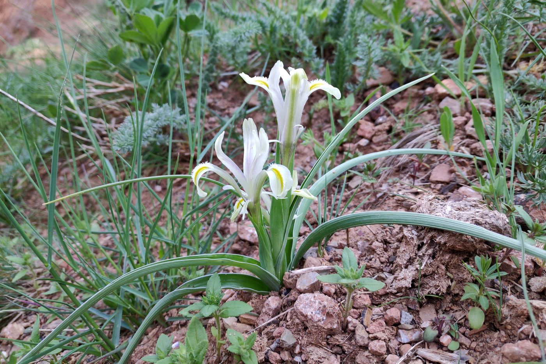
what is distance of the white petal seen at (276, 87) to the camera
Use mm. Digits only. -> 267
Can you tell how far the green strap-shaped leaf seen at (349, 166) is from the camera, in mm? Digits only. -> 304
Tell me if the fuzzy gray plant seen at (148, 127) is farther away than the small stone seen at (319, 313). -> yes
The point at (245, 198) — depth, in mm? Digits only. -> 259
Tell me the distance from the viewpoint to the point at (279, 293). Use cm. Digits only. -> 29.0
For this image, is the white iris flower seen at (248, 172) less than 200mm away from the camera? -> no
